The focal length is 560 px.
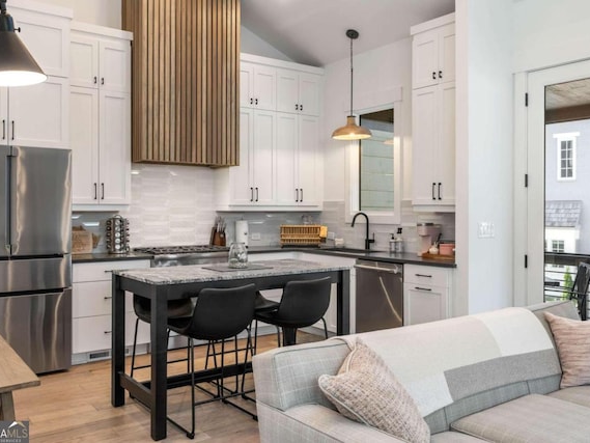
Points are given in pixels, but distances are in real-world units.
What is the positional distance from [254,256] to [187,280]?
2.37m

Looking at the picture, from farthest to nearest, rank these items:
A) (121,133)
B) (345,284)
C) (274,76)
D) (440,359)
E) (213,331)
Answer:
(274,76) > (121,133) > (345,284) > (213,331) > (440,359)

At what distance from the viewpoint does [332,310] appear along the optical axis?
5.68 metres

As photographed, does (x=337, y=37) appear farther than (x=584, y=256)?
Yes

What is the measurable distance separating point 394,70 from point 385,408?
445cm

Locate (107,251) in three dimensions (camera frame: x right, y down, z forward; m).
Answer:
(-1.76, 0.28, 5.29)

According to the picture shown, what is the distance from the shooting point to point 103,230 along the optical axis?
210 inches

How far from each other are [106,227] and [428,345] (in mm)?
3775

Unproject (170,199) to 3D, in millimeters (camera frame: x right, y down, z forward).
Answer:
(-1273, -223, 5764)

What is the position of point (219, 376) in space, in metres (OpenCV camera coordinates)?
(-0.51, 1.05, 3.81)

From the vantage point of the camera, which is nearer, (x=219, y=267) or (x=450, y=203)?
(x=219, y=267)

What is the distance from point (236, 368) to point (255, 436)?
2.29 feet

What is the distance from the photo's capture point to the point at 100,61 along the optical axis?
5026 millimetres

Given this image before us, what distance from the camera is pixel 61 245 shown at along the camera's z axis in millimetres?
4451

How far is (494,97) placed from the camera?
4642 millimetres

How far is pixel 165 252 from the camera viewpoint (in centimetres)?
514

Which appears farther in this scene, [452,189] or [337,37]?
[337,37]

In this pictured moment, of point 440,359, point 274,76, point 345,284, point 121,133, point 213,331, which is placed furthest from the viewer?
point 274,76

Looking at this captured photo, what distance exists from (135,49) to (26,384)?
4076mm

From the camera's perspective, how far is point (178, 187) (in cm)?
583

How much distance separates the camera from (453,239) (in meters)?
5.11

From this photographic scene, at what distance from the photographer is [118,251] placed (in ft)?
17.1

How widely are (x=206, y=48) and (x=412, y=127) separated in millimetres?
2122
